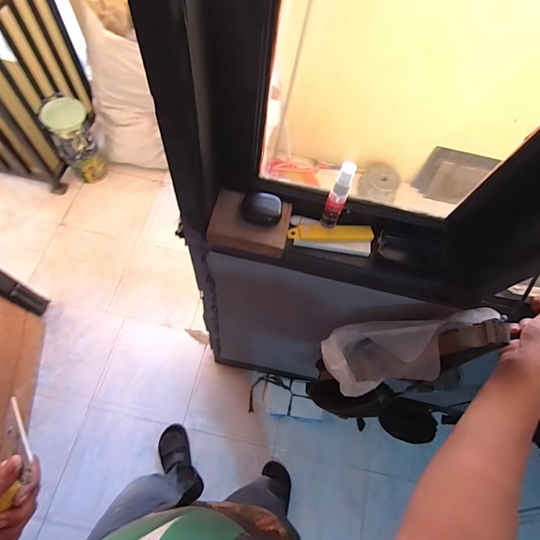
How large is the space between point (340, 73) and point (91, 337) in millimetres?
1825

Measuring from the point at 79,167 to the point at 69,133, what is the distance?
22.9 cm

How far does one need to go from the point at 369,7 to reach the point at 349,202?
1.616 metres

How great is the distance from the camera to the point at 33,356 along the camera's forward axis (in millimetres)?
1438

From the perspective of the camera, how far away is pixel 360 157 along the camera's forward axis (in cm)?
203.5

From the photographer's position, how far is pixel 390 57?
1.714 metres

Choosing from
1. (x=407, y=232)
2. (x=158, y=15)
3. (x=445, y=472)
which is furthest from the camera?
(x=407, y=232)

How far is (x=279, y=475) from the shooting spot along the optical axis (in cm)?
141.1

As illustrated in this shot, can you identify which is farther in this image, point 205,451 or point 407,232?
point 205,451

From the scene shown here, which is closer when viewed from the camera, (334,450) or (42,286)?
(334,450)

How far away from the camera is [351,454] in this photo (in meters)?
1.489

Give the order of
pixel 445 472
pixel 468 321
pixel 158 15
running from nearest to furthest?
1. pixel 158 15
2. pixel 445 472
3. pixel 468 321

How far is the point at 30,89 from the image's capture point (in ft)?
5.144

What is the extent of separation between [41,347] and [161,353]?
0.513 m

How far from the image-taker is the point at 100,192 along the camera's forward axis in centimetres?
205.4

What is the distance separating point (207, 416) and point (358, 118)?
5.753 feet

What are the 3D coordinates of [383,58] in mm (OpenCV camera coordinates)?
(576, -1073, 1725)

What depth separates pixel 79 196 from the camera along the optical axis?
196.3 cm

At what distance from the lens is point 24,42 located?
1.483 metres

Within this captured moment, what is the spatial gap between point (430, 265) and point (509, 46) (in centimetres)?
156.0

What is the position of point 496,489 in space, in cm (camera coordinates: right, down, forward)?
(24.0, 23.1, 35.9)

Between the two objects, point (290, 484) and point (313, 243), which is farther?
point (290, 484)

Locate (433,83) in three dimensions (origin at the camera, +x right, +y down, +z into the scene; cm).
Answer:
(82.1, -93.8, 171.2)
